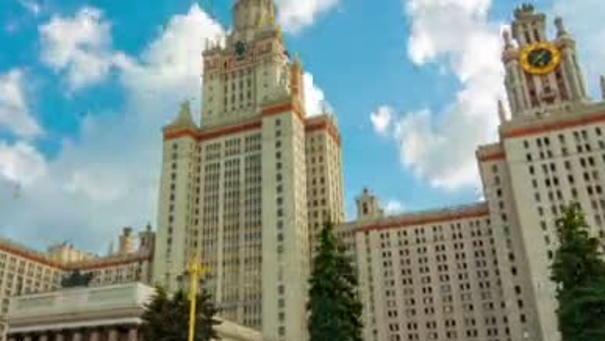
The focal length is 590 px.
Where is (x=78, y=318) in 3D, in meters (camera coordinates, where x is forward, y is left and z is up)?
(74.33, 29.05, -19.25)

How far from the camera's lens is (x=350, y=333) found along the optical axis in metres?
45.3

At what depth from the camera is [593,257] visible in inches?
1569

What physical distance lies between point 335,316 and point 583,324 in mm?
16218

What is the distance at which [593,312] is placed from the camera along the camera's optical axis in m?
38.6

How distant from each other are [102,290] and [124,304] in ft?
18.7

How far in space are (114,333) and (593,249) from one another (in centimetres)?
5389

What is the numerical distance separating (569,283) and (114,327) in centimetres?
5232

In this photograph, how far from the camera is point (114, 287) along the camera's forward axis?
7471 centimetres

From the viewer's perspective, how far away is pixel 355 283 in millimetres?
45886

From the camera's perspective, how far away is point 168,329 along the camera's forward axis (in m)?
45.7

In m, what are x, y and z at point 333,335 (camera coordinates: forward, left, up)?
(44.77, -2.22, -12.33)

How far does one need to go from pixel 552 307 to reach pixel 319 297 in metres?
48.6

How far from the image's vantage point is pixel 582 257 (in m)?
40.0

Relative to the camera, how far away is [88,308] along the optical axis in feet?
244

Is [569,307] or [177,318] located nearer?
[569,307]

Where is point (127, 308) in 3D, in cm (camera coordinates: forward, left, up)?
(7112, 2160, -1709)

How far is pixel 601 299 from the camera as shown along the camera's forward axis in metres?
37.8

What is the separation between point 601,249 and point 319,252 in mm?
52368
